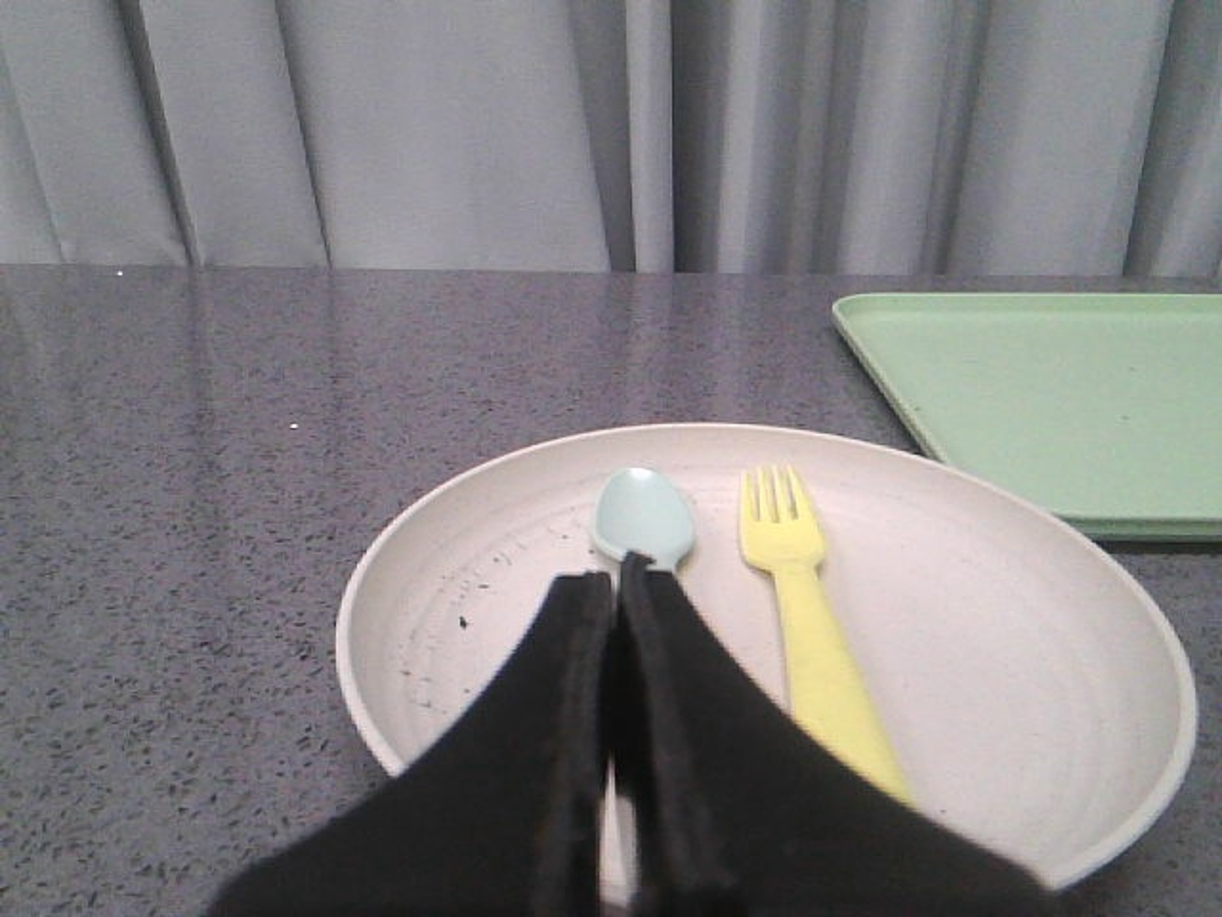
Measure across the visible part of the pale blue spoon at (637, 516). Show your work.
Real size ≈ 3.2 cm
Opposite edges: (596, 510), (694, 525)
Size in the image = sqrt((694 - 596)^2 + (525 - 510)^2) = 99 px
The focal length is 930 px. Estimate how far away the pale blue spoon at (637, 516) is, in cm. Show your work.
Depth = focal length * real size / size in the image = 930 * 3.2 / 99 = 30.1 cm
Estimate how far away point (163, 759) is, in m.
0.220
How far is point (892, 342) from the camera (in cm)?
50.1
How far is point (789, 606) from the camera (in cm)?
26.2
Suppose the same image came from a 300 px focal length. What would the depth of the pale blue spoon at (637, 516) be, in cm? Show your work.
Depth = focal length * real size / size in the image = 300 * 3.2 / 99 = 9.7 cm
